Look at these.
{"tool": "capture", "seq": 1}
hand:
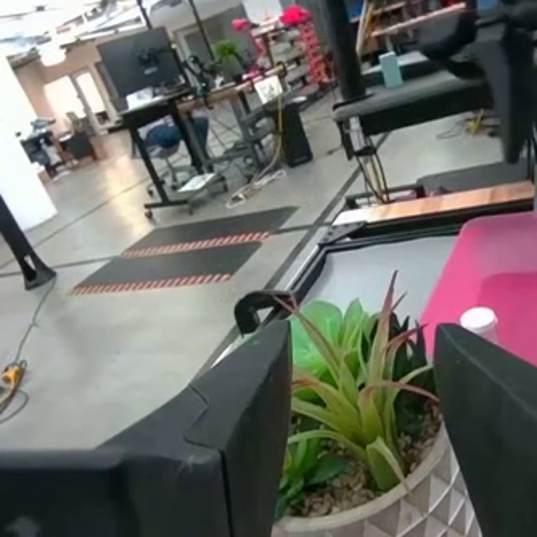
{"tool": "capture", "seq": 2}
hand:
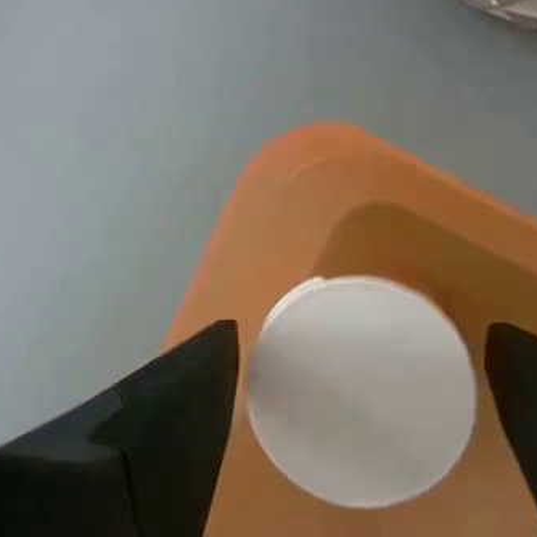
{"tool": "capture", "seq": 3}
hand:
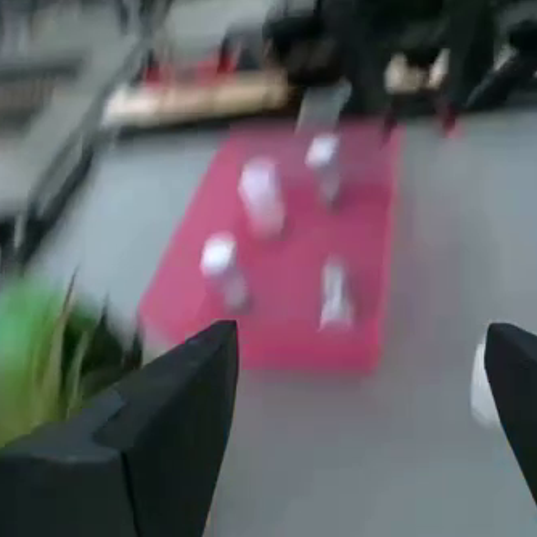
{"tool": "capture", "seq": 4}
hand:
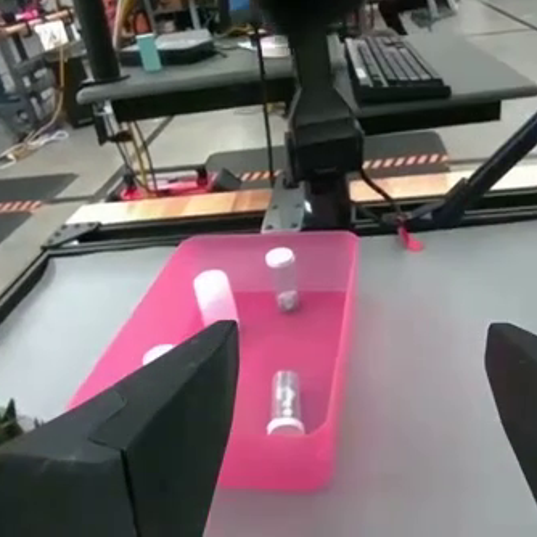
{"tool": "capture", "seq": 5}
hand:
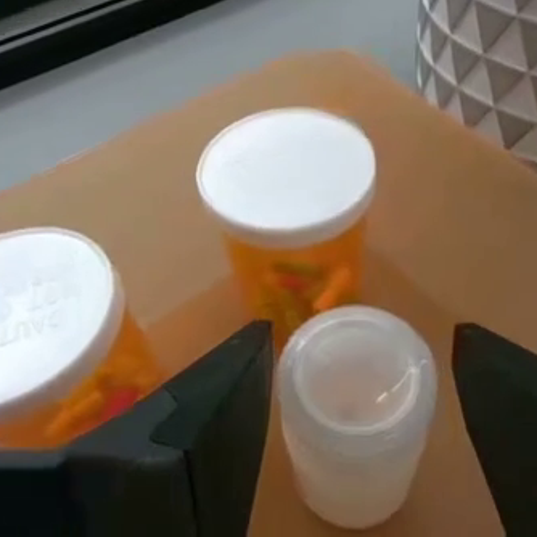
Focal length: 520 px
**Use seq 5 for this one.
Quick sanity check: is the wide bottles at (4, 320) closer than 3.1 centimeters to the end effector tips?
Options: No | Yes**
No

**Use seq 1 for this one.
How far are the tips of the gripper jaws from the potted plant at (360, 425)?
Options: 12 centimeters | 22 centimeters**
12 centimeters

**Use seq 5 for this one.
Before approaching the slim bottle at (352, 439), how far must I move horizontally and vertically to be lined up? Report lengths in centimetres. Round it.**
Left 0 centimeters and down 1 centimeter

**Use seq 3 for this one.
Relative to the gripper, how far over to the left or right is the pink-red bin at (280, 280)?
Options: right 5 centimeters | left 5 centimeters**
left 5 centimeters

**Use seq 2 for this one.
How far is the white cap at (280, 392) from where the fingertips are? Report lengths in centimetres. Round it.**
2 centimeters

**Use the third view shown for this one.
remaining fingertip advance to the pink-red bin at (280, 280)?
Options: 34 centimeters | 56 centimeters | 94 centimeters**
34 centimeters

